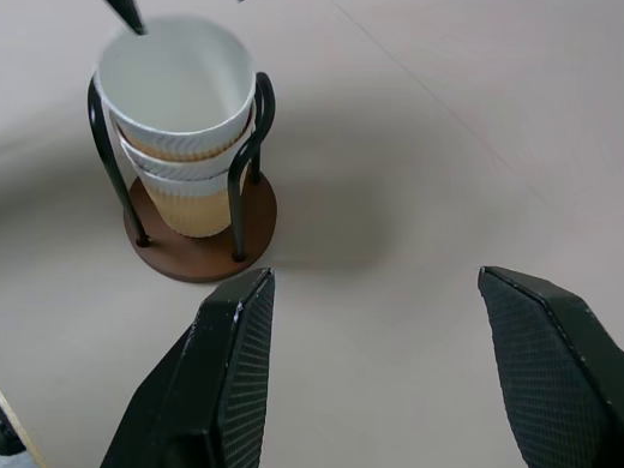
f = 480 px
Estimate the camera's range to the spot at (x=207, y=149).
approximately 9.1 in
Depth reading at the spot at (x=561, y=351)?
approximately 2.7 in
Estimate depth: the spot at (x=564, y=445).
approximately 2.6 in
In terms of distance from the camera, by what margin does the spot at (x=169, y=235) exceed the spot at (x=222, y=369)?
approximately 10.5 in
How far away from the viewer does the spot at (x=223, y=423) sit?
approximately 2.4 in
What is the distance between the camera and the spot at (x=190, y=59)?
approximately 9.7 in
